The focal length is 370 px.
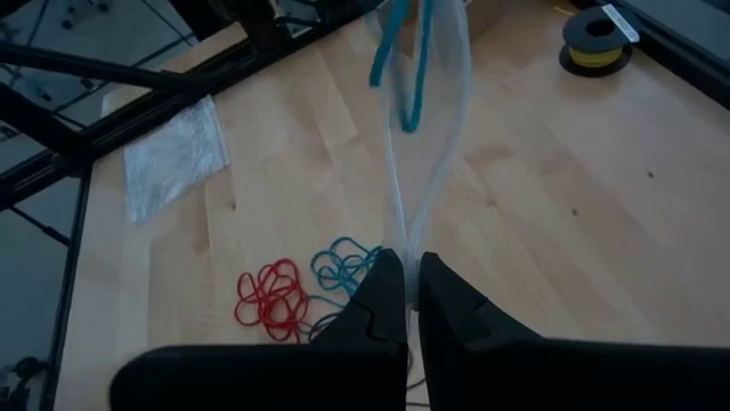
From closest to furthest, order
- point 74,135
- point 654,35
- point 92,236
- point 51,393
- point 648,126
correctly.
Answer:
point 648,126 → point 654,35 → point 51,393 → point 92,236 → point 74,135

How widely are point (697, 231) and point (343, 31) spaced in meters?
0.495

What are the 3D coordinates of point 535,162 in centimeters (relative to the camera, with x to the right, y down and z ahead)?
(16.0, -4.3, 35.4)

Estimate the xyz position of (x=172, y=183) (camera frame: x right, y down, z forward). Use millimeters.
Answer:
(-270, -33, 509)

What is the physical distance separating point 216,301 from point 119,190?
28.9cm

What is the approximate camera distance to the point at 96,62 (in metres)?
0.508

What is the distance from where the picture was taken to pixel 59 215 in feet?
1.835

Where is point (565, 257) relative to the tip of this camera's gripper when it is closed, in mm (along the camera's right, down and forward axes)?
(151, 23, 193)

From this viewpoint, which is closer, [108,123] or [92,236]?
[92,236]

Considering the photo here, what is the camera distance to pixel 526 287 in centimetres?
30.1

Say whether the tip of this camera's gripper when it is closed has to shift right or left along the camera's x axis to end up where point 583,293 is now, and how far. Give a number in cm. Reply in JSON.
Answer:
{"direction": "right", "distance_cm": 15.6}

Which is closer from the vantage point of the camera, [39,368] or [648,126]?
[648,126]

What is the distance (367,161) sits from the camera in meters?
0.420

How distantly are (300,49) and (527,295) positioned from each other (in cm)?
48.1

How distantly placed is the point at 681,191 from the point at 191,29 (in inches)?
39.32

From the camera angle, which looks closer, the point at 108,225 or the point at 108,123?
the point at 108,225

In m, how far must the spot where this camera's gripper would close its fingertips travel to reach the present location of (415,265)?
0.018

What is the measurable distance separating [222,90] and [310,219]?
0.317 m

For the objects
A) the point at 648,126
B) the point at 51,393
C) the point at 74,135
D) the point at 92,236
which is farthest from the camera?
the point at 74,135

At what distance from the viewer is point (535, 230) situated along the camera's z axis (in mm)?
321

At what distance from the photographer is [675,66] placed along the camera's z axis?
352mm

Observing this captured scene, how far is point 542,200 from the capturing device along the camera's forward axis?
1.093 ft

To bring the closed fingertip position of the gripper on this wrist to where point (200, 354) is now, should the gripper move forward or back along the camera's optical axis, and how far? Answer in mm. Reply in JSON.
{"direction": "back", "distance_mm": 74}

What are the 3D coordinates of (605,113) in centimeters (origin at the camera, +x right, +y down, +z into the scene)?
(23.0, -9.1, 35.6)

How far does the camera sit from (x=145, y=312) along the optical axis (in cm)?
41.2

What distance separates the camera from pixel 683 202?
29.4 cm

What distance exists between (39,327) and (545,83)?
2.192 ft
